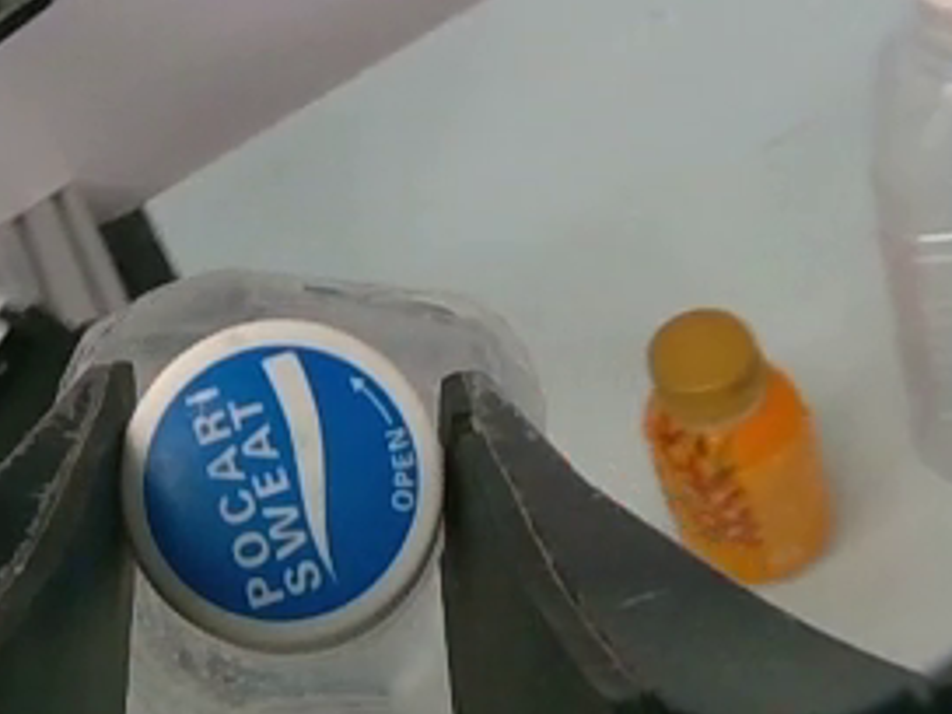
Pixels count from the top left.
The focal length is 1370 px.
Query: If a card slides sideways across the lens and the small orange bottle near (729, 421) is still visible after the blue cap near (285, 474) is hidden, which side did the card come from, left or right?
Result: left
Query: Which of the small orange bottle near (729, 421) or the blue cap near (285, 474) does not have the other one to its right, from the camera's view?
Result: the small orange bottle
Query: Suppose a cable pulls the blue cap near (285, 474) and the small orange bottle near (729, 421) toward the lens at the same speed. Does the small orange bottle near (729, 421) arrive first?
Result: no
